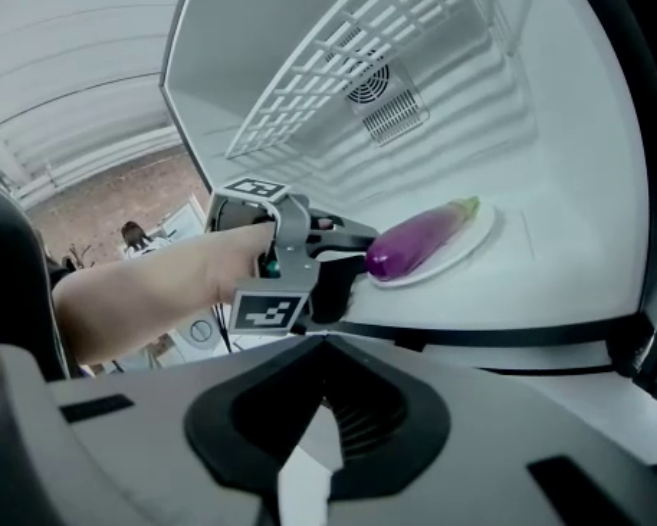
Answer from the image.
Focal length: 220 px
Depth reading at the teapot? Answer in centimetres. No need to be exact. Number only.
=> not in frame
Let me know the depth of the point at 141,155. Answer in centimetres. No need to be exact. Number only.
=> 195
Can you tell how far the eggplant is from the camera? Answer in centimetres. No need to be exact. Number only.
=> 21
